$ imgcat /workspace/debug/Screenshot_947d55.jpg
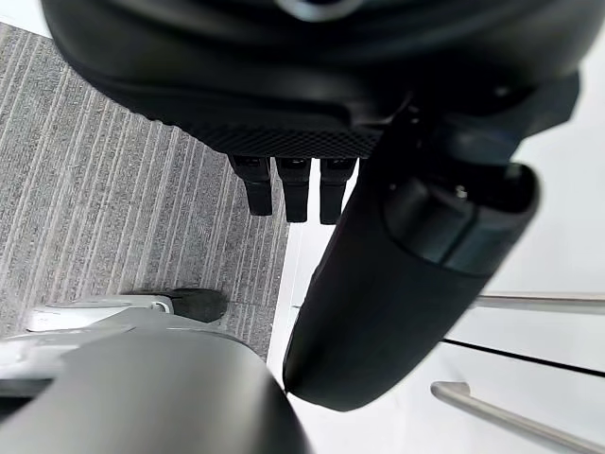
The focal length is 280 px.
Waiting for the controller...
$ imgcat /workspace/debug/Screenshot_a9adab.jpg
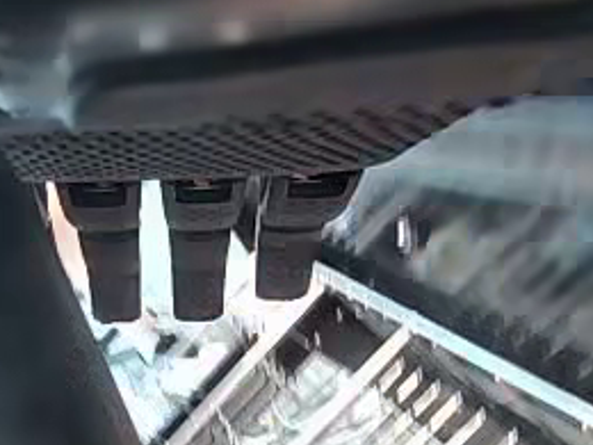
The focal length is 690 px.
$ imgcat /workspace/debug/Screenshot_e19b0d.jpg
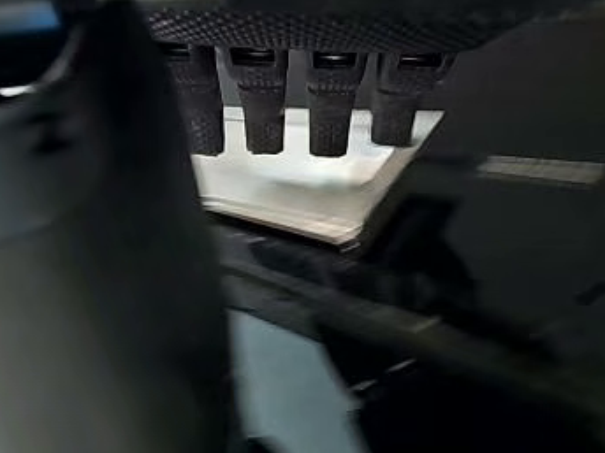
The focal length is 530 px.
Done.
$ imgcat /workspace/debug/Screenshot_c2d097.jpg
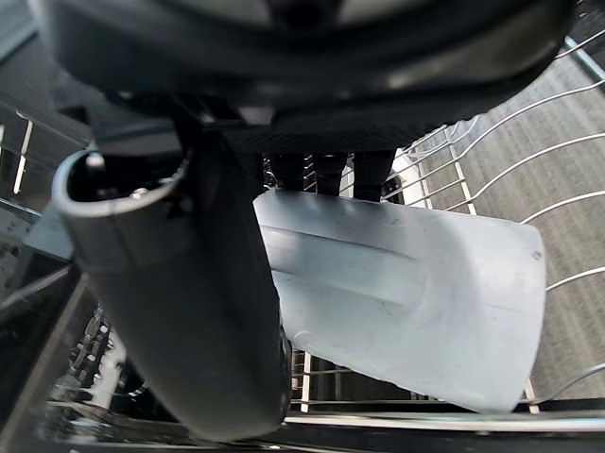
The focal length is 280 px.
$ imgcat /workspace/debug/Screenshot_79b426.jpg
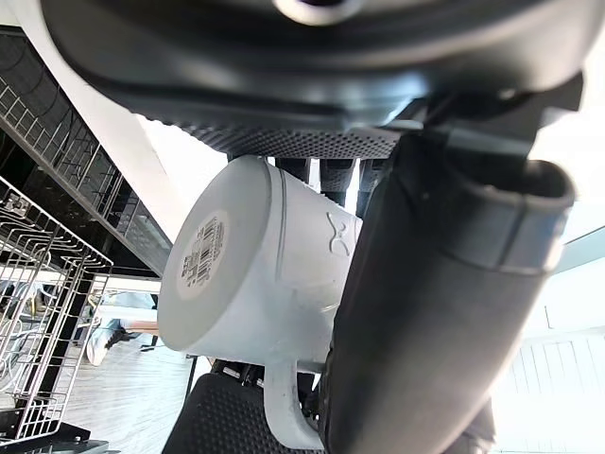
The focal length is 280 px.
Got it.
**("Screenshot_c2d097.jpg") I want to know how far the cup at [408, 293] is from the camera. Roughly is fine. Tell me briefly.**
100 mm or so.

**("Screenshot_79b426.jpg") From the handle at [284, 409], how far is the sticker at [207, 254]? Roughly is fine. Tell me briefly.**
Roughly 54 mm in a straight line.

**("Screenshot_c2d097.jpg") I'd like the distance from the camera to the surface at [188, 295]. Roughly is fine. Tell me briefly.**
Close to 52 mm.

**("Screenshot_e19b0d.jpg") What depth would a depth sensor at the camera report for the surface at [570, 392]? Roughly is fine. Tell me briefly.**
103 mm or so.

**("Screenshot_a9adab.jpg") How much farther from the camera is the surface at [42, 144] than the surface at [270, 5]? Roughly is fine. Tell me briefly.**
My estimate is 29 mm.

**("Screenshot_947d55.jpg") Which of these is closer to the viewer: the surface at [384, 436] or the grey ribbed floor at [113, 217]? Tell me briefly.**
Looks like the surface at [384, 436].

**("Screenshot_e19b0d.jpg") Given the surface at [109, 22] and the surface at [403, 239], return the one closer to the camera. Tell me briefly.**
The surface at [109, 22], I think.

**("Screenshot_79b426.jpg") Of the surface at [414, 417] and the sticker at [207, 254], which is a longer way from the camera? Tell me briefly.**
The sticker at [207, 254] is more distant.

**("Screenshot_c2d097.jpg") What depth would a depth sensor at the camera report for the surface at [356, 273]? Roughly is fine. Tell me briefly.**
106 mm, roughly.

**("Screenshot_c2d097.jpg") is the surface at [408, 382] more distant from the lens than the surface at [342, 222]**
no

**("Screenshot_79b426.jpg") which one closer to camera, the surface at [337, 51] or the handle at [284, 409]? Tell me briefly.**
The surface at [337, 51] is closer to the camera.

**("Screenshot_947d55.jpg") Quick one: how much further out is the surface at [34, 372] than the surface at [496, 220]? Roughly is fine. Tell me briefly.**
Around 42 mm, I think.

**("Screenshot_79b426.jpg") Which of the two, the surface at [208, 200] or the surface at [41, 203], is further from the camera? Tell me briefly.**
Probably the surface at [41, 203].

